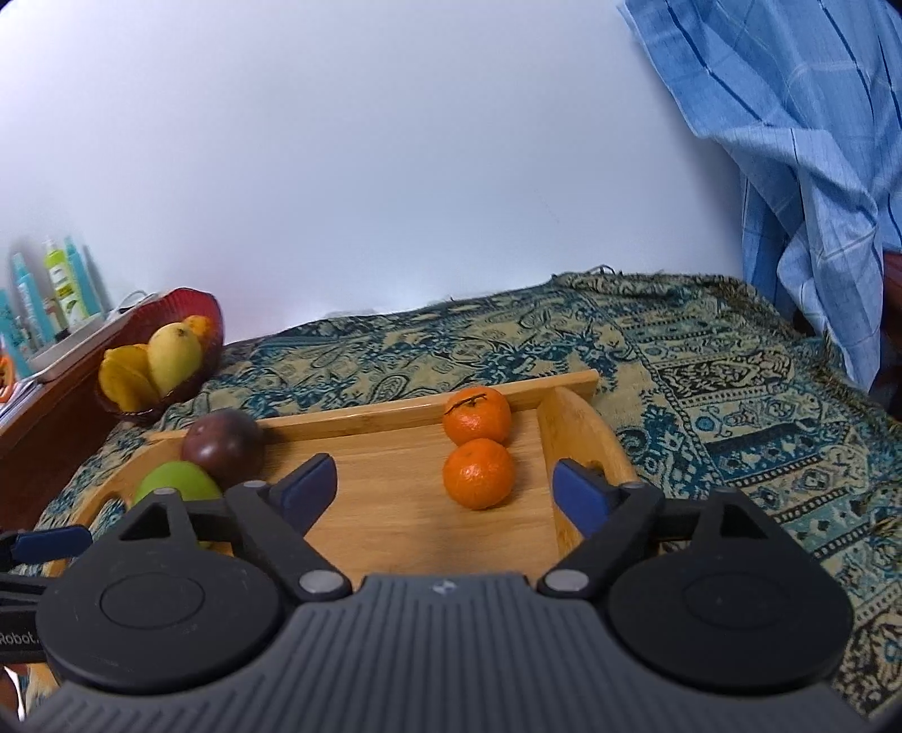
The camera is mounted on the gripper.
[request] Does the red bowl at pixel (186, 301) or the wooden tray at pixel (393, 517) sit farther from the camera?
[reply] The red bowl.
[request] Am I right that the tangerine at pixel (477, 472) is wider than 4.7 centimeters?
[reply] Nope.
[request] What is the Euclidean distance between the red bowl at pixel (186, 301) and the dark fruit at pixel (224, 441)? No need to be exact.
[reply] 39 centimeters.
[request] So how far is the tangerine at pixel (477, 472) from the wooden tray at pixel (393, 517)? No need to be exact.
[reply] 6 centimeters.
